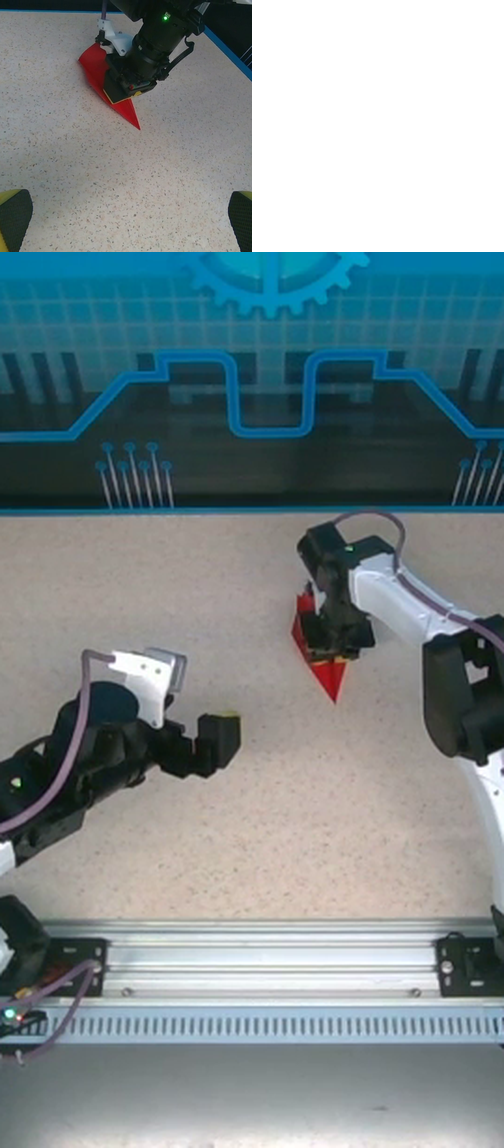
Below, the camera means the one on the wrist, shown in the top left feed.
(1) For alignment with the paper plane at (x=93, y=64), would you move the gripper left or right?
Solution: Left.
(2) Report the distance the paper plane at (x=93, y=64) lies ahead of the fingertips along the gripper's heading. Give it in inches. No need to be exact.
Solution: 14 inches.
